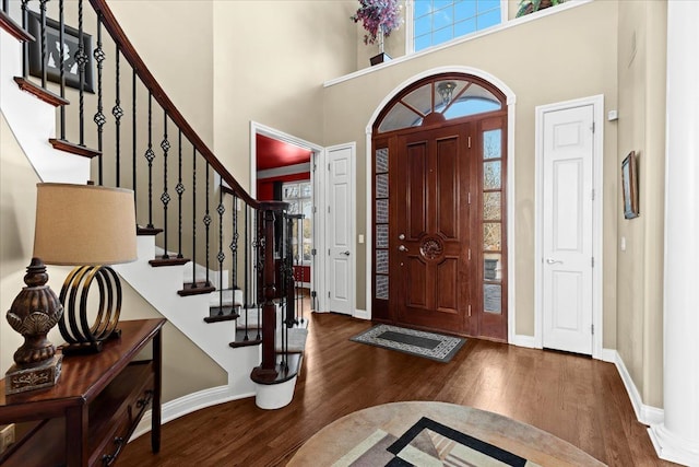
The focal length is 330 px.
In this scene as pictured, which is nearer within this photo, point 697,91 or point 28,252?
point 28,252

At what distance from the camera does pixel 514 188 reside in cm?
346

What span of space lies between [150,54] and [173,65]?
193 millimetres

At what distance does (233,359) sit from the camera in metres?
2.31

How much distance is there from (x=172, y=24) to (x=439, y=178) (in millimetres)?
3119

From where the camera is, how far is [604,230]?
10.0ft

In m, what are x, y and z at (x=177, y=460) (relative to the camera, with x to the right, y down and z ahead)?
(-0.89, 1.18, 1.71)

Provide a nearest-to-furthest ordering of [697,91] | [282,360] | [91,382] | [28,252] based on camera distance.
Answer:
[91,382] → [28,252] → [697,91] → [282,360]

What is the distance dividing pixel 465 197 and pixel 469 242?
503 mm

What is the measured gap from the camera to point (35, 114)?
136 cm

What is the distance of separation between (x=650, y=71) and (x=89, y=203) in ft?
9.78

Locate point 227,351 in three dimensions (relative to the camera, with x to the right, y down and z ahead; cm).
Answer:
(-84, 81, 228)

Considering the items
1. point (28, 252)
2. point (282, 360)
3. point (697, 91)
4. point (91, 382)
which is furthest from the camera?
point (282, 360)

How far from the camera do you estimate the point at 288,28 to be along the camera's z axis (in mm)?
4180

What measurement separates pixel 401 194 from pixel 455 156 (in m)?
0.79

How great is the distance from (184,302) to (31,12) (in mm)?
2177

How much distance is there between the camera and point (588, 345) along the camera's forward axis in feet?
10.2

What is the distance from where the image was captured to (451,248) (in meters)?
3.80

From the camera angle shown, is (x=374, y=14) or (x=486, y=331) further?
(x=374, y=14)

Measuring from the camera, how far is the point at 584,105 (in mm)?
3137

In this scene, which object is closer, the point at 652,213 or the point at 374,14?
the point at 652,213

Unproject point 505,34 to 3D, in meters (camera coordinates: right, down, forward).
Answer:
(1.67, -2.13, 3.55)

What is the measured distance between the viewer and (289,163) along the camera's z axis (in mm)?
6824
